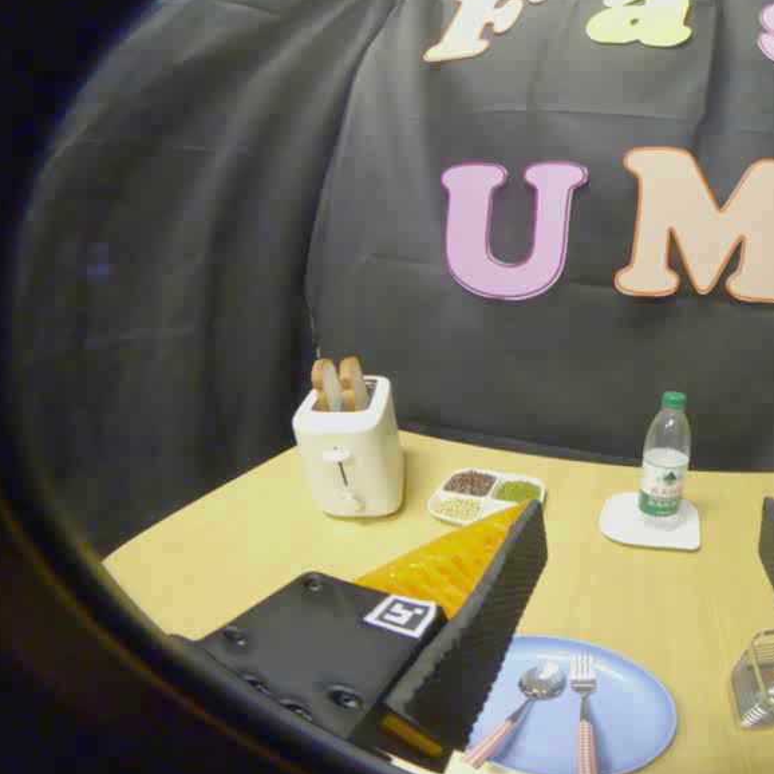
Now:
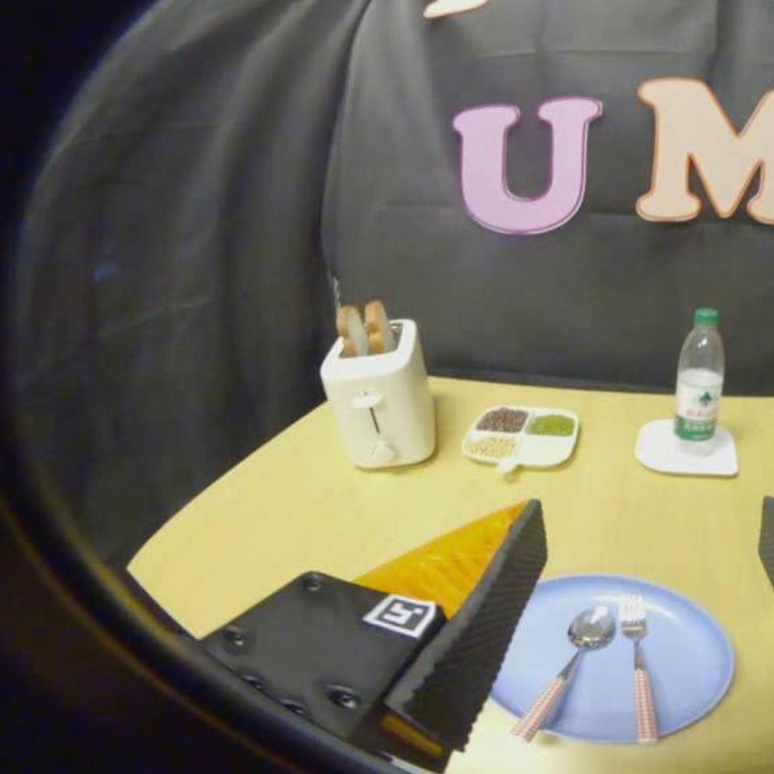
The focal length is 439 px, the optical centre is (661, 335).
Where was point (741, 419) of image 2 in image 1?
[708, 494]
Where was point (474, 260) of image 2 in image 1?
[453, 321]
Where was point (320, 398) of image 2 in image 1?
[292, 442]
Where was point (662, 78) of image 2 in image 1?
[648, 146]
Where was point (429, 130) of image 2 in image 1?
[418, 181]
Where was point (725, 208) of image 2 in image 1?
[703, 284]
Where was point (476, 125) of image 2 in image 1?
[463, 182]
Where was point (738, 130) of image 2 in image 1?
[721, 204]
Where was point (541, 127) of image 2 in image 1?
[527, 191]
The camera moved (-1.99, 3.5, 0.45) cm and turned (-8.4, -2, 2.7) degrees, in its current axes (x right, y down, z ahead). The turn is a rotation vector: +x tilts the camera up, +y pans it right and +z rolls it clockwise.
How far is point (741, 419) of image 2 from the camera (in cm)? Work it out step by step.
In image 1: (708, 494)
Lens distortion: too large to triangulate
Estimated depth: about 69.1 cm
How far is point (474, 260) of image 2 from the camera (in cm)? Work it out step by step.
In image 1: (453, 321)
Lens distortion: too large to triangulate
Estimated depth: about 78.7 cm
